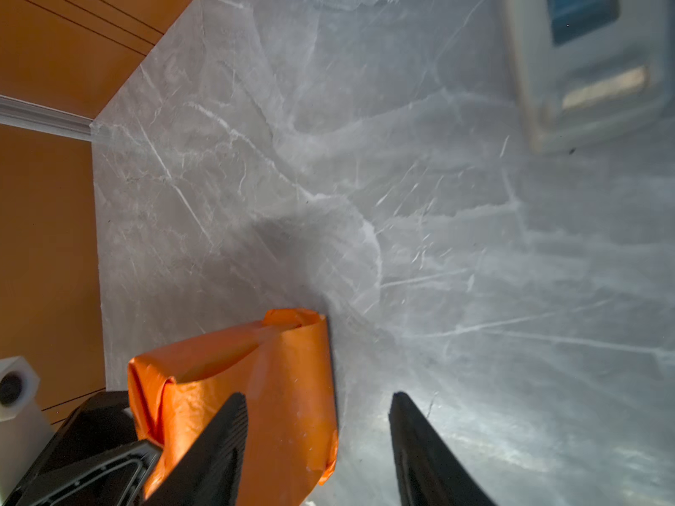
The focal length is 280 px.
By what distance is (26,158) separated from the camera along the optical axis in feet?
1.91

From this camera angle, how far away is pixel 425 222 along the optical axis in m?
0.21

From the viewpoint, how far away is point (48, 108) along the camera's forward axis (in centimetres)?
59.9

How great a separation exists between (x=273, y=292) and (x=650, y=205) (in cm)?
28.0

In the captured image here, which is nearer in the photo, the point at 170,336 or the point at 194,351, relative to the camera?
the point at 194,351

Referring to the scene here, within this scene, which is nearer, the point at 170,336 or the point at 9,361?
the point at 9,361

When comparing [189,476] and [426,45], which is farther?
[426,45]

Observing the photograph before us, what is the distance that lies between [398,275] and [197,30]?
0.41m

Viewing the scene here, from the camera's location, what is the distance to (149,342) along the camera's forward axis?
1.613 ft

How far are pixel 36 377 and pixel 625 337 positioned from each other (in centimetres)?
37.9

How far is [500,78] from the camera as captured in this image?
182 mm

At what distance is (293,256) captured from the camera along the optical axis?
11.28 inches

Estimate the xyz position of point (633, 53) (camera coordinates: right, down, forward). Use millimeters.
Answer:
(128, -81, 131)

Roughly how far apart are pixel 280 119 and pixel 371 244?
15.9cm

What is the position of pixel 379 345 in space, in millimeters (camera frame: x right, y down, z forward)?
(33, 70, 238)

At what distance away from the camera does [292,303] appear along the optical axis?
11.43 inches

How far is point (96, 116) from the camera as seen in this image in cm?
66.0
